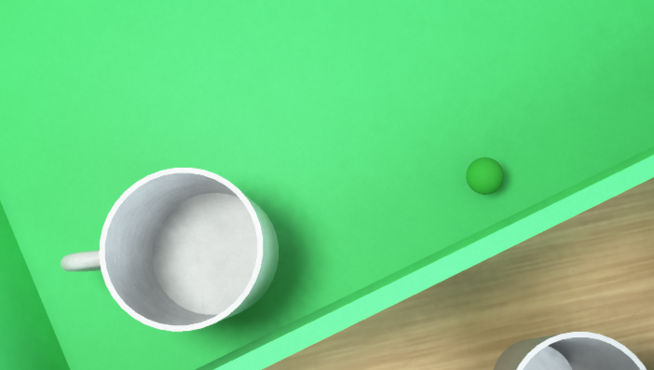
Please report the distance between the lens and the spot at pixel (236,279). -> Around 18.5 inches
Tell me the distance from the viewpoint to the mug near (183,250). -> Around 18.6 inches
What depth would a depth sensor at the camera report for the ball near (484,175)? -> Around 17.9 inches
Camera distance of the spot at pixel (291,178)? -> Around 19.0 inches
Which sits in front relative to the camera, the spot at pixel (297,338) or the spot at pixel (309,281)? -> The spot at pixel (297,338)
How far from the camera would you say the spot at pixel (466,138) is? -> Around 19.1 inches
